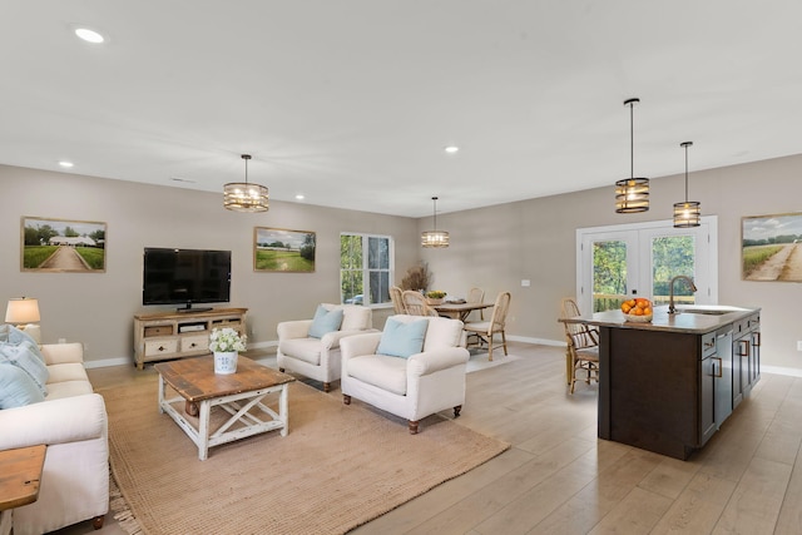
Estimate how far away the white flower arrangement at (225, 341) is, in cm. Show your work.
Edges: (209, 339), (246, 339)
True span ~ 30.8 cm
Span in pixels = 246 - 209 = 37 px
Focal length ~ 410 px
Distance from the camera = focal length * true span / span in pixels = 410 * 30.8 / 37 = 341.3 cm
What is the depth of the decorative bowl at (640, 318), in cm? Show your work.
Edges: (624, 318), (653, 318)
True span ~ 20.9 cm
Span in pixels = 653 - 624 = 29 px
Distance from the camera = focal length * true span / span in pixels = 410 * 20.9 / 29 = 295.5 cm
